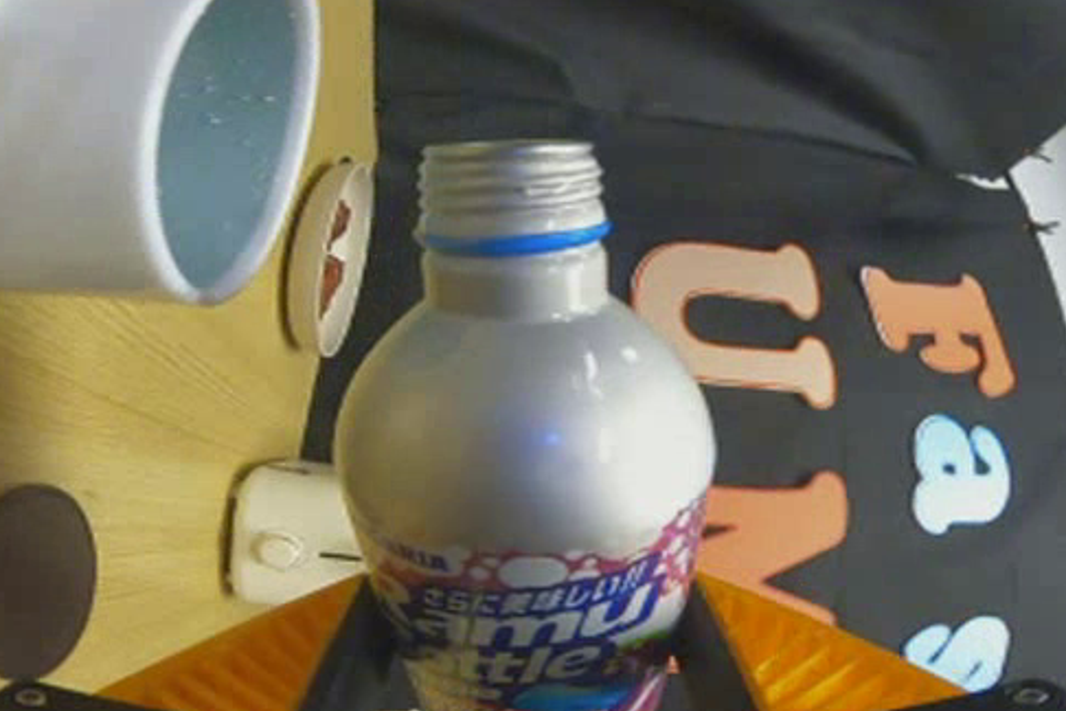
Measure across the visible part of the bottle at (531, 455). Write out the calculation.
Actual span: about 6.0 cm
Opposite edges: (337, 419), (706, 488)
Apparent span = sqrt((706 - 337)^2 + (488 - 419)^2) = 375 px
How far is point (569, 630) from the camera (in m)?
0.108
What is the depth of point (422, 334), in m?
0.109
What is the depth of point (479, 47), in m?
0.855
